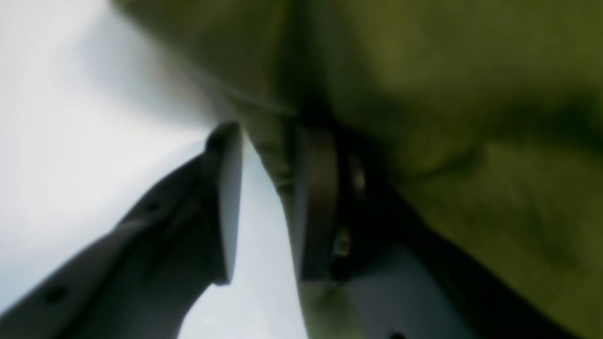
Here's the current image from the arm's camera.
[request] What is the depth value of the surface at (63, 151)?
[reply] 4.4 inches
[request] Measure how much further back the surface at (40, 127) is relative to the surface at (349, 160).
[reply] 0.8 inches
[request] how far away is the surface at (37, 255) from the camera in this shot
[reply] 4.5 inches
[request] Please tell me the depth of the surface at (93, 65) as seen from the camera.
[reply] 4.2 inches
[request] How far does the surface at (40, 68) lie from the point of view of this shot?
[reply] 4.2 inches
